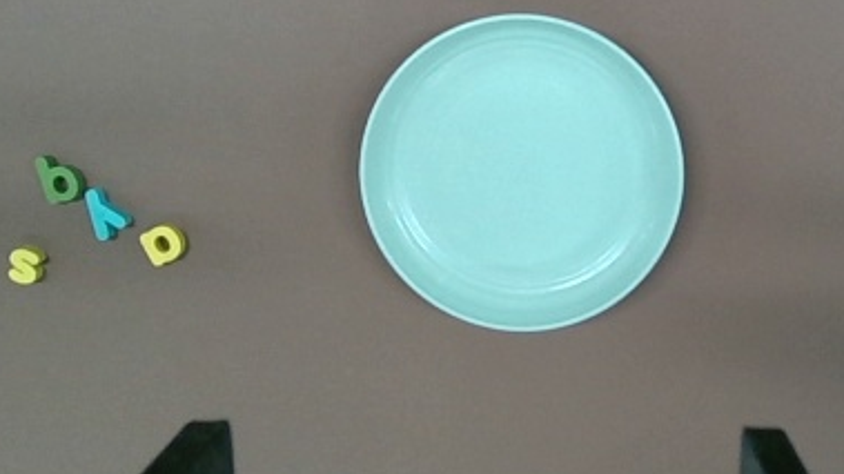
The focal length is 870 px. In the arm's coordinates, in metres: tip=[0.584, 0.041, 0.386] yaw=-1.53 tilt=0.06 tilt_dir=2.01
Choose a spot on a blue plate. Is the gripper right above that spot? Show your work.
Blue plate: at (524, 156)
Spot straight below the gripper: (562, 141)
Error right in the image ≈ -0.024 m
Error up in the image ≈ -0.010 m
Image right, in the arm's axes = (cos(yaw), sin(yaw)) = (cos(-1.53), sin(-1.53)) = (0.041, -0.999)
Image up, in the arm's axes = (-sin(yaw), cos(yaw)) = (0.999, 0.041)
Move = error right × image right + error up × image up = -0.024 × (0.041, -0.999) + (-0.010) × (0.999, 0.041) = (-0.011, 0.024) m
New position = tip + move = (0.584, 0.041) + (-0.011, 0.024) = (0.573, 0.065) m
Distance to move = √((-0.011)² + 0.024²) = 0.026 m
Lined up (within 0.02 m)? 0.026 ≥ 0.02, so no
